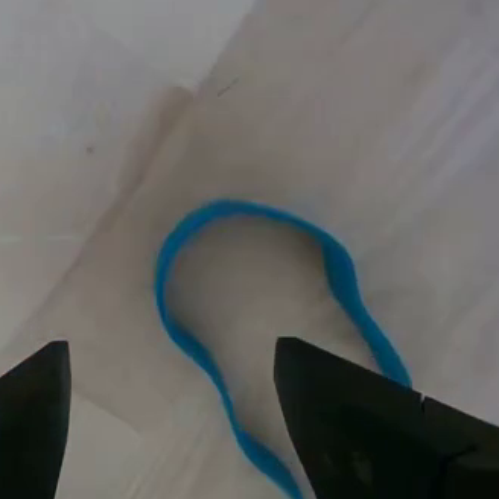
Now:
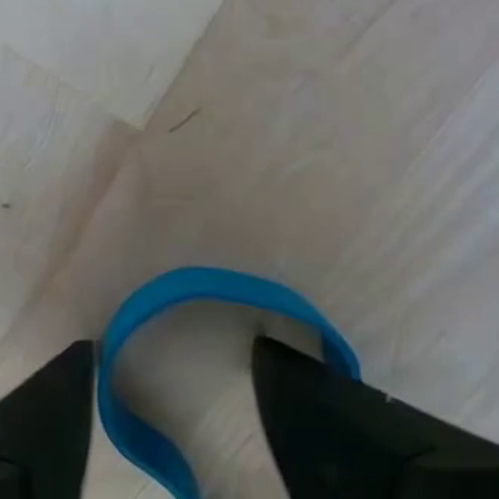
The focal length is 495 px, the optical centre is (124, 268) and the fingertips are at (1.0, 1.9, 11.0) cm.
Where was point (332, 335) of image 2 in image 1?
[335, 248]
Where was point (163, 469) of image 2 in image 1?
[207, 363]
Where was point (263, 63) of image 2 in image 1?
[285, 46]
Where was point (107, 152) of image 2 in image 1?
[167, 110]
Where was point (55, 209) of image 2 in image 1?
[126, 152]
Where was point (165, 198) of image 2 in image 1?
[210, 146]
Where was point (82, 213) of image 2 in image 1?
[147, 156]
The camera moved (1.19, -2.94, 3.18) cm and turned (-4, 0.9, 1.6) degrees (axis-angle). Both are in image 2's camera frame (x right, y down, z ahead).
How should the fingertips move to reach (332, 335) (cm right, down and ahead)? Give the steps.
Same point in image 1: (335, 248)
Lens distortion: small
Corrected for the turn = (335, 248) rotated by (4, -0.9, -1.6) degrees = (326, 208)
Disparity in y = 208 − 335 = -127 px
Pixels from centre = 208 − 268 = -60 px
Depth = (focal length × move down − pixels from centre × move ahead) / disparity = (495 × (-2.94) − (-60) × 3.18) / (-127) = (-1455.3 − (-190.8)) / (-127) = -1264.5 / (-127) = 10.0 cm
Right of the camera = (x − centre x) × depth / focal length = (332 − 124) × 10.0 / 495 = 4.2 cm
Down from the camera = (y − centre y) × depth / focal length = (335 − 268) × 10.0 / 495 = 1.4 cm
From the fingertips = (right, down, depth) − fingertips = (4.2, 1.4, 10.0) − (1.0, 1.9, 11.0) = (3.2, -0.5, -1.0) cm
Would closing now pinch that exact spot? maybe
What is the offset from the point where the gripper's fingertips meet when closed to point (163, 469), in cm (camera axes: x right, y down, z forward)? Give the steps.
Same point in image 1: (207, 363)
Lens distortion: small
Corrected for the turn = (207, 363) rotated by (4, -0.9, -1.6) degrees = (200, 325)
Disparity in y = 325 − 469 = -144 px
Pixels from centre = 325 − 268 = 57 px
Depth = (focal length × move down − pixels from centre × move ahead) / disparity = (495 × (-2.94) − 57 × 3.18) / (-144) = (-1455.3 − 181.26) / (-144) = -1636.56 / (-144) = 11.4 cm
Right of the camera = (x − centre x) × depth / focal length = (163 − 124) × 11.4 / 495 = 0.9 cm
Down from the camera = (y − centre y) × depth / focal length = (469 − 268) × 11.4 / 495 = 4.6 cm
From the fingertips = (right, down, depth) − fingertips = (0.9, 4.6, 11.4) − (1.0, 1.9, 11.0) = (-0.1, 2.7, 0.4) cm
Would closing now pinch that exact spot? no
